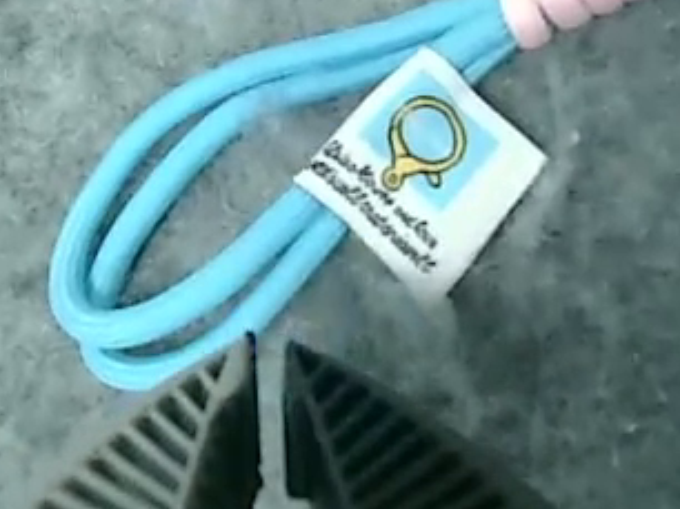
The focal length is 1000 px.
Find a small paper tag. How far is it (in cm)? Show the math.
Location: (425, 170)
Opposite edges: (358, 110), (491, 234)
Apparent span = sqrt((491 - 358)**2 + (234 - 110)**2) = 182 px
True span ~ 2.8 cm
Depth = focal length * true span / apparent span = 1000 * 2.8 / 182 = 15.4 cm
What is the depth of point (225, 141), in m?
0.17
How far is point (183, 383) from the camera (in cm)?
11.6
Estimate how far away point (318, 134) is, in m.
0.17
